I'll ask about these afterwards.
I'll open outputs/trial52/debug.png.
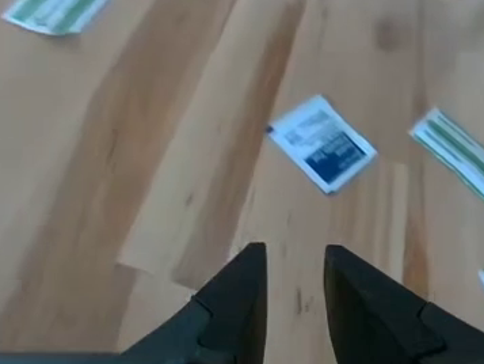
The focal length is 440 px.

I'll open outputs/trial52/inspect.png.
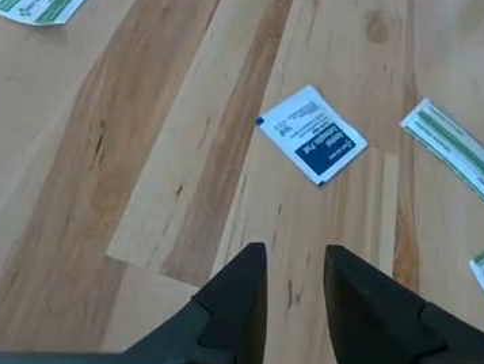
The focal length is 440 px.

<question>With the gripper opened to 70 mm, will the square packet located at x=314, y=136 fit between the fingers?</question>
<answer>yes</answer>
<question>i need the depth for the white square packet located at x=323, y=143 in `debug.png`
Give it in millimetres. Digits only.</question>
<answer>249</answer>
